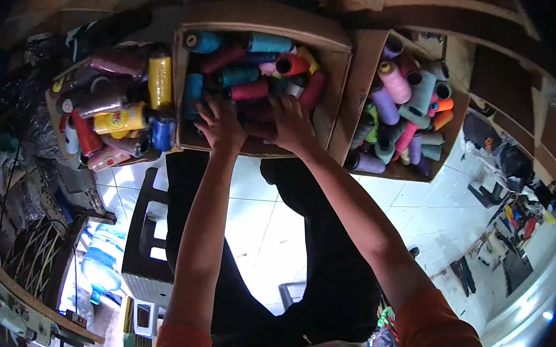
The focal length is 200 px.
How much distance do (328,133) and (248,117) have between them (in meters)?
0.200

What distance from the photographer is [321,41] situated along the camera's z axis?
338 millimetres

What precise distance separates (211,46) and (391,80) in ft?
1.261

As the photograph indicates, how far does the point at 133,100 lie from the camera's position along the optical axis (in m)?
0.263

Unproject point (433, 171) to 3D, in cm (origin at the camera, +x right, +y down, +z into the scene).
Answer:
(56.1, -1.3, 56.8)

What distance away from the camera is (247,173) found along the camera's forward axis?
0.870 meters

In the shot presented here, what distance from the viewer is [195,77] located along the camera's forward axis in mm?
410

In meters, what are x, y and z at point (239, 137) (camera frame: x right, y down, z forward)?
(-0.077, -0.073, 0.400)

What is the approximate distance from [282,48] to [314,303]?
576 mm

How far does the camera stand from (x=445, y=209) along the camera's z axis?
5.732 ft

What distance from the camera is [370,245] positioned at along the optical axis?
253 millimetres

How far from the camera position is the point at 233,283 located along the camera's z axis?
0.404 metres

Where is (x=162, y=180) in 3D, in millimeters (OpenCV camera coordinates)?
(-441, 25, 684)

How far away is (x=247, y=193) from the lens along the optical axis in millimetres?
914

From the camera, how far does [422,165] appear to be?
1.908 ft

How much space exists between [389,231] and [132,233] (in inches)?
26.98

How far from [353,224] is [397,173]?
1.234 ft
